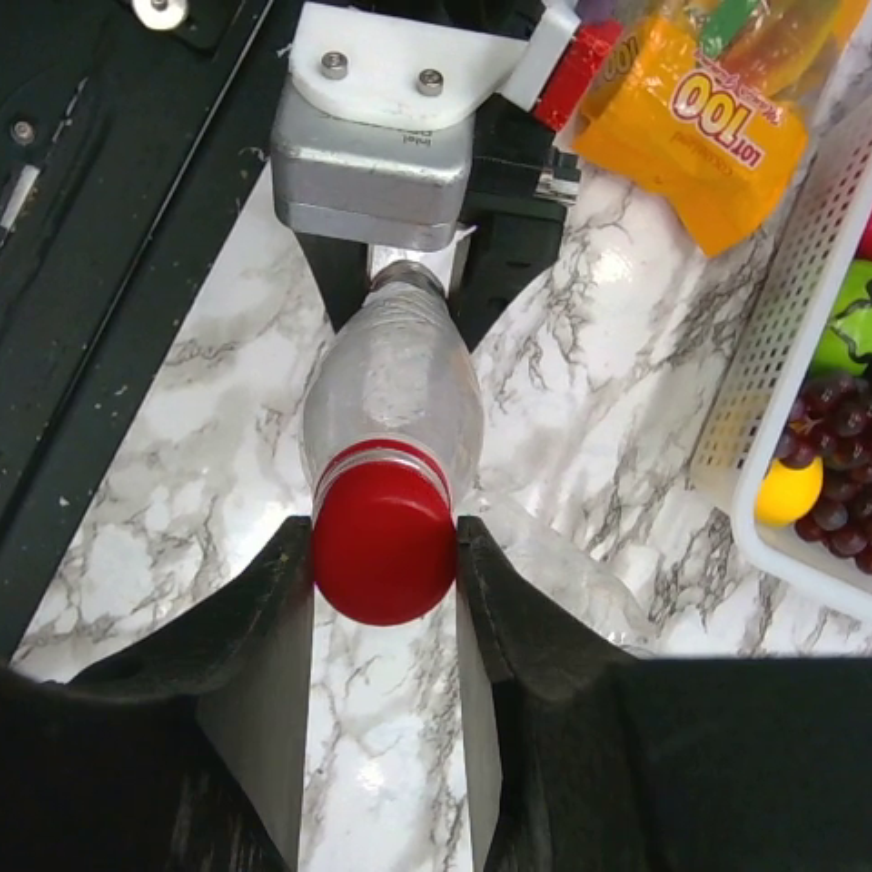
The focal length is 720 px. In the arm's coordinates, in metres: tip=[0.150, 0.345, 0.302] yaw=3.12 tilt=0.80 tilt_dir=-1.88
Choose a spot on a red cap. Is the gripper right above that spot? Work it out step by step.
Red cap: at (386, 535)
Where the gripper would land: (388, 534)
Offset right in the image ≈ -0.002 m
Offset up in the image ≈ 0.001 m
Image right, in the arm's axes = (cos(yaw), sin(yaw)) = (cos(3.12), sin(3.12)) = (-1.000, 0.022)
Image up, in the arm's axes = (-sin(yaw), cos(yaw)) = (-0.022, -1.000)
Move = offset right · image right + offset up · image up = -0.002 · (-1.000, 0.022) + 0.001 · (-0.022, -1.000) = (0.002, -0.001) m
Goal = tip + move = (0.150, 0.345) + (0.002, -0.001) = (0.152, 0.344) m
Length of the move = √(0.002² + (-0.001)²) = 0.002 m
Lined up (within 0.02 m)? 0.002 < 0.02, so yes
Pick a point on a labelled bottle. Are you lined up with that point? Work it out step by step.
Labelled bottle: at (395, 418)
Where the gripper would land: (388, 534)
Offset right in the image ≈ 0.012 m
Offset up in the image ≈ 0.020 m
Image right, in the arm's axes = (cos(yaw), sin(yaw)) = (cos(3.12), sin(3.12)) = (-1.000, 0.022)
Image up, in the arm's axes = (-sin(yaw), cos(yaw)) = (-0.022, -1.000)
Move = offset right · image right + offset up · image up = 0.012 · (-1.000, 0.022) + 0.020 · (-0.022, -1.000) = (-0.012, -0.020) m
Goal = tip + move = (0.150, 0.345) + (-0.012, -0.020) = (0.138, 0.325) m
Length of the move = √((-0.012)² + (-0.020)²) = 0.023 m
Lined up (within 0.02 m)? 0.023 ≥ 0.02, so no
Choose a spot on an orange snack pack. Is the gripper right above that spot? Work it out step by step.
Orange snack pack: at (705, 95)
Where the gripper would land: (388, 534)
Offset right in the image ≈ 0.242 m
Offset up in the image ≈ 0.183 m
Image right, in the arm's axes = (cos(yaw), sin(yaw)) = (cos(3.12), sin(3.12)) = (-1.000, 0.022)
Image up, in the arm's axes = (-sin(yaw), cos(yaw)) = (-0.022, -1.000)
Move = offset right · image right + offset up · image up = 0.242 · (-1.000, 0.022) + 0.183 · (-0.022, -1.000) = (-0.246, -0.178) m
Goal = tip + move = (0.150, 0.345) + (-0.246, -0.178) = (-0.096, 0.167) m
Length of the move = √((-0.246)² + (-0.178)²) = 0.304 m
Lined up (within 0.02 m)? 0.304 ≥ 0.02, so no
